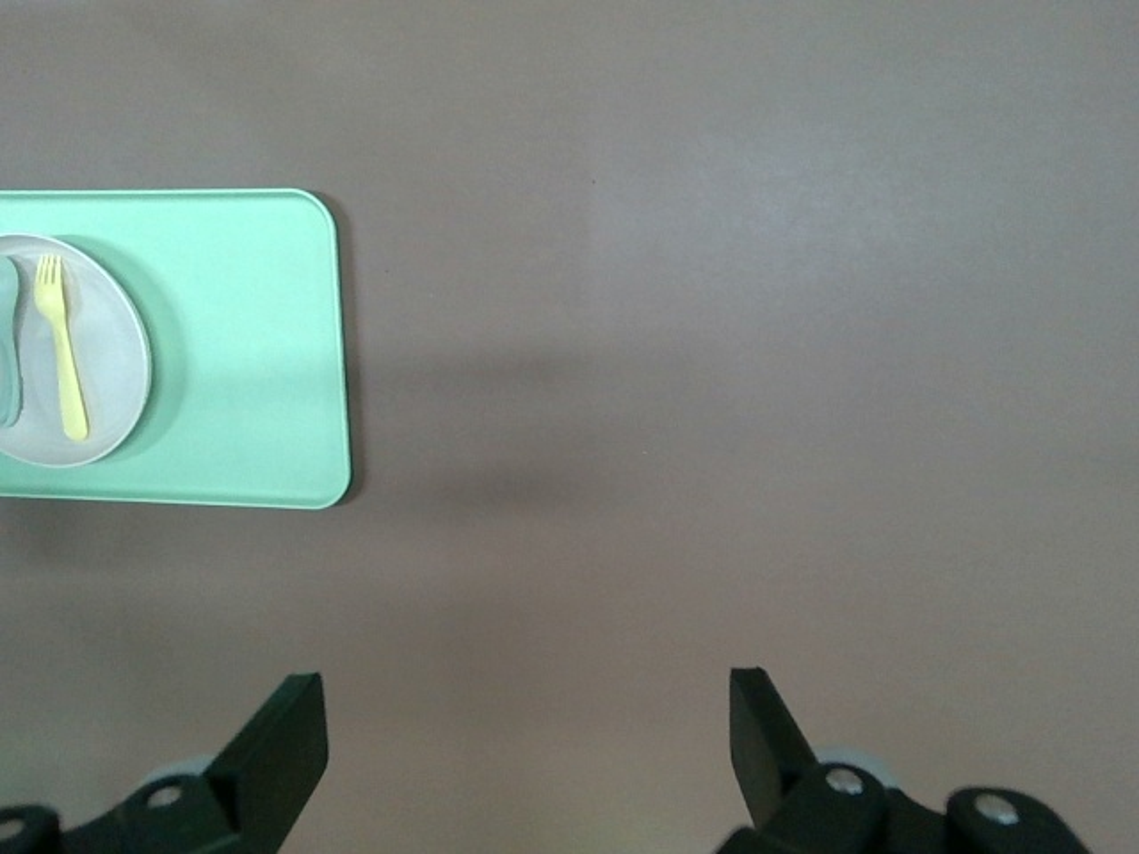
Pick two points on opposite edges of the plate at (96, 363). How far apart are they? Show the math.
True size: about 19.0 cm
Opposite edges: (76, 248), (76, 467)
Apparent size = 467 - 248 = 219 px
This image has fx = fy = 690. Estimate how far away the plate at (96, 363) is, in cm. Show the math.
Distance = focal length * true size / apparent size = 690 * 19.0 / 219 = 59.9 cm
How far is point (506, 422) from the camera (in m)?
0.57
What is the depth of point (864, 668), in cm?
58.7
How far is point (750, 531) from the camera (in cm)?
57.3
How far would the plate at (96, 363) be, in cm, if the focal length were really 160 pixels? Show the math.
Distance = focal length * true size / apparent size = 160 * 19.0 / 219 = 13.9 cm
